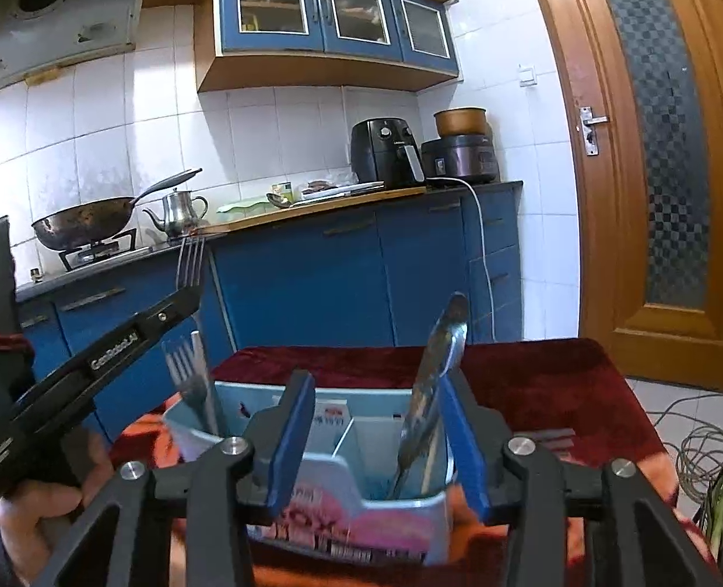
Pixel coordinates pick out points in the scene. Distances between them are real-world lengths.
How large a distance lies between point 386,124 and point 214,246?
2.582 feet

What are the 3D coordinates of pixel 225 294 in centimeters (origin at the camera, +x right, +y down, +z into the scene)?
(-30.7, 0.3, 76.7)

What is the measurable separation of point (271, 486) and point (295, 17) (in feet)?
4.281

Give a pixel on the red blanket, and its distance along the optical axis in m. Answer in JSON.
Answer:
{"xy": [548, 379], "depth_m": 0.354}

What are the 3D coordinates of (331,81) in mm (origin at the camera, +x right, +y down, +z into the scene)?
(-133, -883, 1303)

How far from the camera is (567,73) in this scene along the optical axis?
0.962m

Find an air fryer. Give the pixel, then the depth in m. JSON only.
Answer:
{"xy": [382, 152], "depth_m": 1.194}

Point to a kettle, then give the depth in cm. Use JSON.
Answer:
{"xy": [178, 213], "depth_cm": 103.4}

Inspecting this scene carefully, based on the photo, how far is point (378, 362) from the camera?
1.563 ft

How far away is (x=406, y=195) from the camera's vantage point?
1.020 metres

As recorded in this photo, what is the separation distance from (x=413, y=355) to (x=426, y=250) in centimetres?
69.4

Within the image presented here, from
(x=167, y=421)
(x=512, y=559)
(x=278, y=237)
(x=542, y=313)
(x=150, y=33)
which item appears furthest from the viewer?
(x=542, y=313)

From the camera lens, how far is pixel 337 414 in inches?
8.97

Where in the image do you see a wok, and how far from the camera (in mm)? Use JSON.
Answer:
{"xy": [82, 227], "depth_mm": 662}

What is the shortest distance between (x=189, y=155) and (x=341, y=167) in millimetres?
640

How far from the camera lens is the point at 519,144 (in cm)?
131.5

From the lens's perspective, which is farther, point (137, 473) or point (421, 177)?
point (421, 177)

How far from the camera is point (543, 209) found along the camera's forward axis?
52.51 inches

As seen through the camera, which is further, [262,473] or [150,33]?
[150,33]

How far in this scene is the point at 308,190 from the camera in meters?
1.123

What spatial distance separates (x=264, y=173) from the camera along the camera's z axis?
127.3cm
